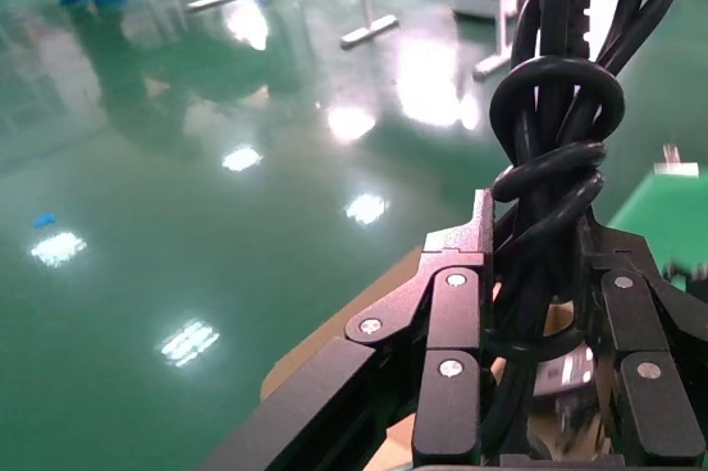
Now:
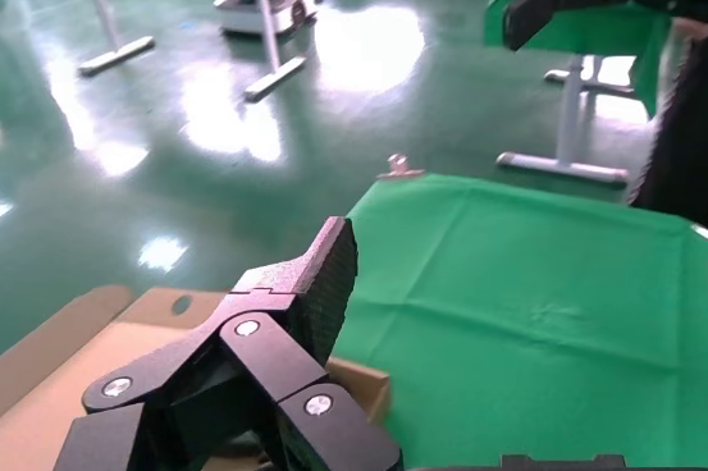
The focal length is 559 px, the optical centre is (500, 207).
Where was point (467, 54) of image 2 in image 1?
[685, 46]
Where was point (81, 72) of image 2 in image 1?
[340, 45]
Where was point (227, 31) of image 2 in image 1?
[457, 13]
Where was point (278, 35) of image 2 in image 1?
[507, 18]
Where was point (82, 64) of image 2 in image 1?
[342, 38]
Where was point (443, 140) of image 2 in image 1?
[660, 133]
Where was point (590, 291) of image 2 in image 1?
out of view
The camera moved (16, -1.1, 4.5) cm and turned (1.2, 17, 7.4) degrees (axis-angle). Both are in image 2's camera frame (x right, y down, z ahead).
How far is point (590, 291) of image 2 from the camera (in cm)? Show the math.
Match in image 1: out of view, so can't triangulate
Estimated depth ≈ 71.9 cm
